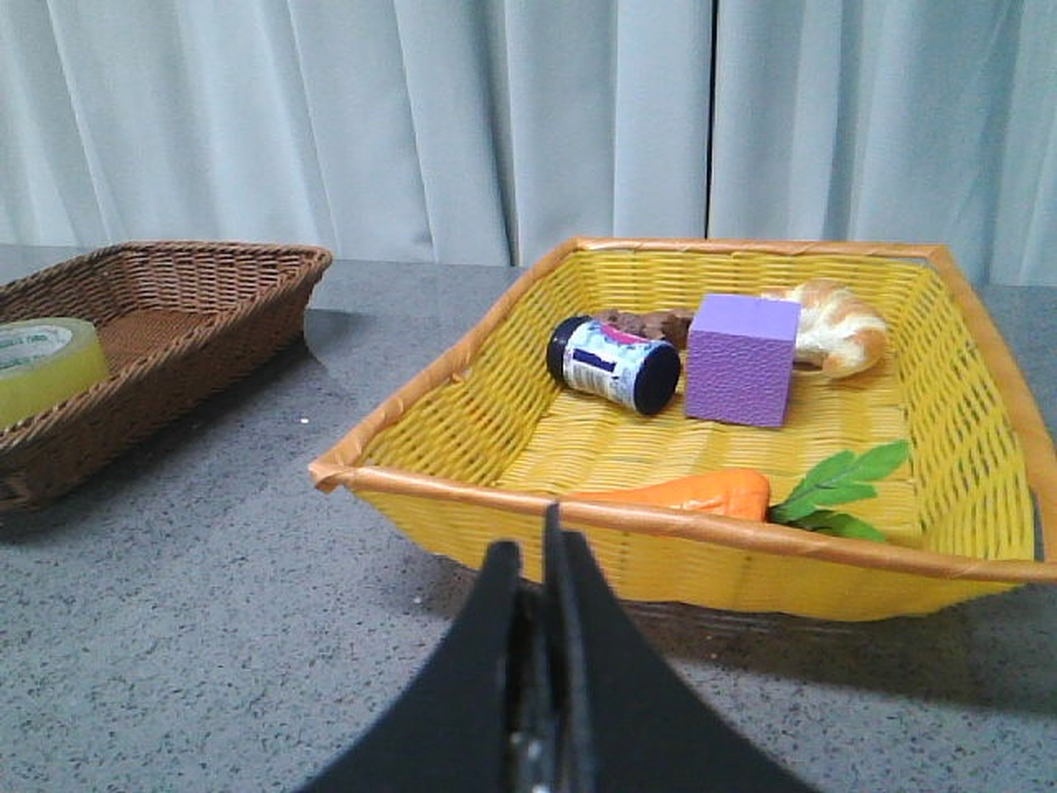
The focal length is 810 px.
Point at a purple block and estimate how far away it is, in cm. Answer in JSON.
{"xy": [744, 337], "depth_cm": 47.0}
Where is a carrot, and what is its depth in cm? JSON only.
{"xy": [735, 491], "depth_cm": 35.6}
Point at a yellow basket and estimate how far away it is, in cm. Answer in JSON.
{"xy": [468, 453], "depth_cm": 44.4}
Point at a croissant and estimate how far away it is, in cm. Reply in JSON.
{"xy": [843, 334], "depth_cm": 52.0}
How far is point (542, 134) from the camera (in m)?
0.761
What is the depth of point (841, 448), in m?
0.467
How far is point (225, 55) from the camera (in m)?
0.839
